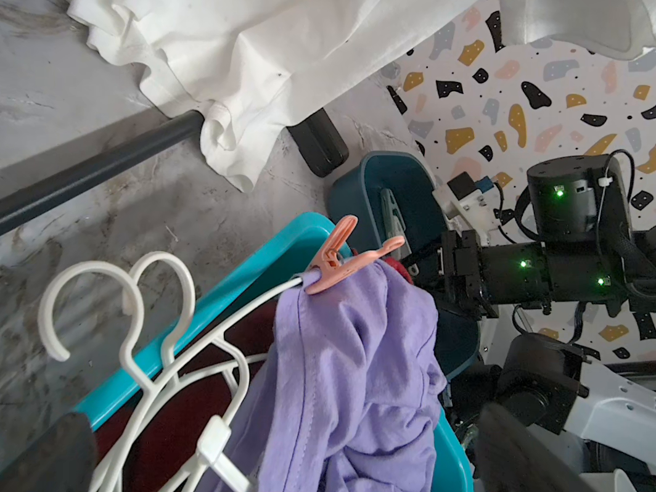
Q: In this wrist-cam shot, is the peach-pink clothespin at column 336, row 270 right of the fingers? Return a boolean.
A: true
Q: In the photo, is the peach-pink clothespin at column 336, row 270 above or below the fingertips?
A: The peach-pink clothespin at column 336, row 270 appears above the fingertips in the photo.
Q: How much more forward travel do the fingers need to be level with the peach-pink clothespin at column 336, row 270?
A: The along-axis distance from the fingertips to the peach-pink clothespin at column 336, row 270 works out to 15.5 cm.
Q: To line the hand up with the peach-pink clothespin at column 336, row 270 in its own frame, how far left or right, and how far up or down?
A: To center the peach-pink clothespin at column 336, row 270 on the tool axis, the gripper moves 3.2 cm right and 7.3 cm down.
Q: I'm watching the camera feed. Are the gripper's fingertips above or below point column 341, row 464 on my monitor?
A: The gripper's fingertips appear above point column 341, row 464 in the camera image.
